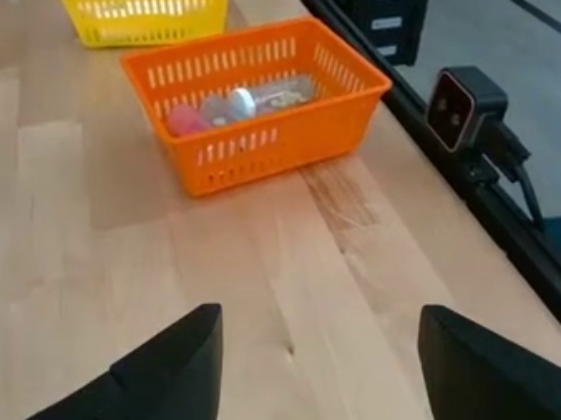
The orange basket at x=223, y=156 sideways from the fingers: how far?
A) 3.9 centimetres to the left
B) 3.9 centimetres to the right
A
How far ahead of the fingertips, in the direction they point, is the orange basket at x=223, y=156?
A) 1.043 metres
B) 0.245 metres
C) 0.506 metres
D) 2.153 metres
B
